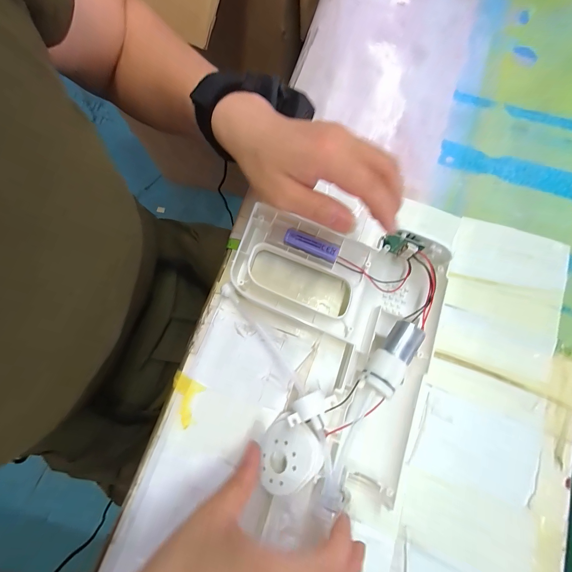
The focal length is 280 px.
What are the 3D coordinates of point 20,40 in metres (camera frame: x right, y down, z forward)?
(-0.134, -0.124, 0.144)

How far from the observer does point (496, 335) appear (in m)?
0.259

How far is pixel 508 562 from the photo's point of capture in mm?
217

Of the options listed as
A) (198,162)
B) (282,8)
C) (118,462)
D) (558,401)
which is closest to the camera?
(558,401)

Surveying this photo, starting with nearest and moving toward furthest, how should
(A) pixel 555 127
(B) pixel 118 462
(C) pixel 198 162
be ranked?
(A) pixel 555 127, (B) pixel 118 462, (C) pixel 198 162

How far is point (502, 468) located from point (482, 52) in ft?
1.430

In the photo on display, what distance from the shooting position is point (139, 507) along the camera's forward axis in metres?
0.226

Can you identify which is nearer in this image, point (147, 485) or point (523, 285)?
point (147, 485)

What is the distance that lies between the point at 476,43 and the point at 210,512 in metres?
0.526

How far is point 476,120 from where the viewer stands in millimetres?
318

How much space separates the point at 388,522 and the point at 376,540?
0.016 meters

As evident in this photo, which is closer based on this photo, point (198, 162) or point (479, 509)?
point (479, 509)

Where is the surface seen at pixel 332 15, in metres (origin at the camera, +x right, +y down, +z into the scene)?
(0.058, -0.337, 0.354)

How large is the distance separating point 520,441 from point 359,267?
0.198 metres

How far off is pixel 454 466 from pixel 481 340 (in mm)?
110

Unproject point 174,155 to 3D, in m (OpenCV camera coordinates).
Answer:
(-0.374, -0.437, 0.951)

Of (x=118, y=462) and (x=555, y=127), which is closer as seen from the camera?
(x=555, y=127)

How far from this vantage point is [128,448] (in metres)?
0.351

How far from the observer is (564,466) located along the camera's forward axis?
0.239 meters

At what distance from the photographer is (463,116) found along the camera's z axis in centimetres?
31.7

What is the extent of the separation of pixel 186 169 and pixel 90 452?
2.925ft

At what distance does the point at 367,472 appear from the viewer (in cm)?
22.2

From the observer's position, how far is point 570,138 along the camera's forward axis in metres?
0.308
